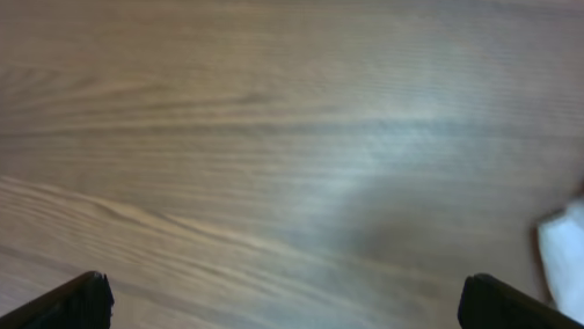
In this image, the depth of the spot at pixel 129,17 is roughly 36.8cm.
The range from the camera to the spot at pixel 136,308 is 35.2cm.
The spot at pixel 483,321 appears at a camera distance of 8.7cm.
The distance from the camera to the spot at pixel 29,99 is 39.7cm.
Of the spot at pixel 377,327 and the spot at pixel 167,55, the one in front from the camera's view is the spot at pixel 377,327.
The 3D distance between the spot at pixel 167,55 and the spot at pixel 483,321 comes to 34.4cm.
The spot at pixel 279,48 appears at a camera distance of 32.6cm.
